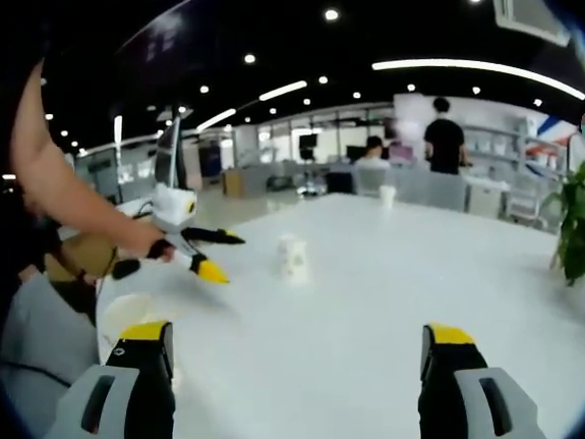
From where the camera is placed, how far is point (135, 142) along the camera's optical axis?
14.901ft

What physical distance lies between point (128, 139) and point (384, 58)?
628.9 cm

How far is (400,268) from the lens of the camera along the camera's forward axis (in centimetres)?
40.5

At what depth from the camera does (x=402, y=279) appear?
0.366m

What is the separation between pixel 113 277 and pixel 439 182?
130.7cm

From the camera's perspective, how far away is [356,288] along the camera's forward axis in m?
0.358

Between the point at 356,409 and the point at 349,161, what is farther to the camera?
the point at 349,161

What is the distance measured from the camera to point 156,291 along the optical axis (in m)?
0.372

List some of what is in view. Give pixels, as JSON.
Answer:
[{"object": "potted green plant", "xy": [580, 223]}]

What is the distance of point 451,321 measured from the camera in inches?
9.22

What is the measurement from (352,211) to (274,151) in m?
5.002

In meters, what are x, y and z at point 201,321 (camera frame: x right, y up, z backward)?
(-0.146, -0.161, -0.296)

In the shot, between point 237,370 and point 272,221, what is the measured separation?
1.987 feet

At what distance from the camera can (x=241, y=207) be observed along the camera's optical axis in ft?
14.917

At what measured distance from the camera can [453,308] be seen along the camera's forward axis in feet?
0.850

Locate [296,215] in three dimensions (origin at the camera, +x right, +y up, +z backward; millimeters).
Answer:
(16, 16, -848)

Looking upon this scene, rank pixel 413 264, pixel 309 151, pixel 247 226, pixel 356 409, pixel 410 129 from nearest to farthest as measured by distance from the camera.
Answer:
pixel 356 409 → pixel 413 264 → pixel 247 226 → pixel 410 129 → pixel 309 151

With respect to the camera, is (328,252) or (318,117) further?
(318,117)
